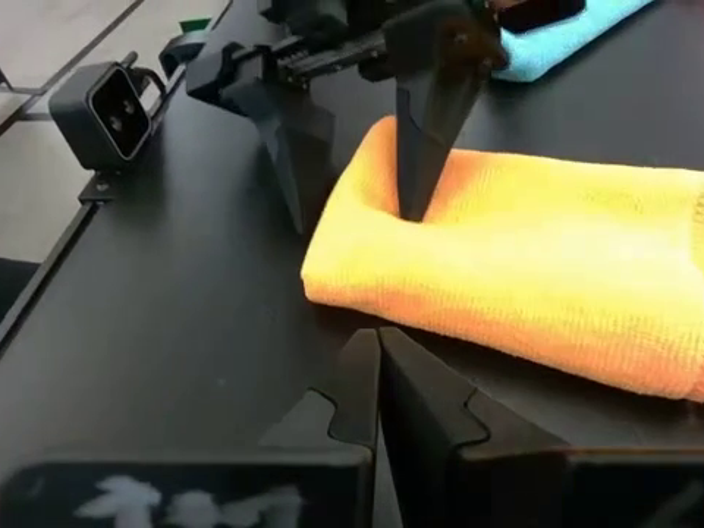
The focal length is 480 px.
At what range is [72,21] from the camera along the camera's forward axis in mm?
2633

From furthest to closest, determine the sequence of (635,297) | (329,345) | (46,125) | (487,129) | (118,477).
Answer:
(46,125), (487,129), (329,345), (635,297), (118,477)

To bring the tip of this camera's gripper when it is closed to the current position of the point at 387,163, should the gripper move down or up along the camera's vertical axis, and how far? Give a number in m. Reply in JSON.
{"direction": "up", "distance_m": 0.063}

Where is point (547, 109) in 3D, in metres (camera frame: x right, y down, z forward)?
(0.115, -0.091, 0.285)

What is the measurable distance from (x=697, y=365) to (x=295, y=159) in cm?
17.8

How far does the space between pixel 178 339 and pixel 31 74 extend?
8.929ft

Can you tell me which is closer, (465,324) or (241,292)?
(465,324)

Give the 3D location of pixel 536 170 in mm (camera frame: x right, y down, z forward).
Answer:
(78, -40, 206)

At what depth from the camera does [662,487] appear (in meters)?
0.036

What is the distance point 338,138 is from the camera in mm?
282

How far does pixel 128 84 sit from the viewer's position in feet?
0.906

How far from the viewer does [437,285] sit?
17.4cm

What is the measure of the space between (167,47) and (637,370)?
16.02 inches

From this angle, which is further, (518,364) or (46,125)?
(46,125)

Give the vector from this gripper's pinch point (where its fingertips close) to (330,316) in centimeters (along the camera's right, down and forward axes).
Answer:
(-1.4, 0.3, 8.9)

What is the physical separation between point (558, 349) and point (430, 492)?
11.5 centimetres

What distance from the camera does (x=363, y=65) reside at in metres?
0.227

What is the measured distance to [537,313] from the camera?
0.553ft

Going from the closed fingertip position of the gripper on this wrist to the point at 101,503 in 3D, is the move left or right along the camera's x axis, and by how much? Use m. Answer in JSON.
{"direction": "left", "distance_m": 0.024}

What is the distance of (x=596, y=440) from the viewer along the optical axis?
0.159 m

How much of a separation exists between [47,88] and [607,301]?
262.6 cm

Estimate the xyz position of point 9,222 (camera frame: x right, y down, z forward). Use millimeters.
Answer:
(-1164, -142, 1543)

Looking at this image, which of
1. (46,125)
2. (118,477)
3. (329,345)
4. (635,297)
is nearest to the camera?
(118,477)

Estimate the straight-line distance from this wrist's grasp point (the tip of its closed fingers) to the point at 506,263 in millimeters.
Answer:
88

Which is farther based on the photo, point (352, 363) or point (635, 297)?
point (635, 297)

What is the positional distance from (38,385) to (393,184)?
0.556 feet

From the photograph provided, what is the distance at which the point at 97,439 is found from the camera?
170 millimetres
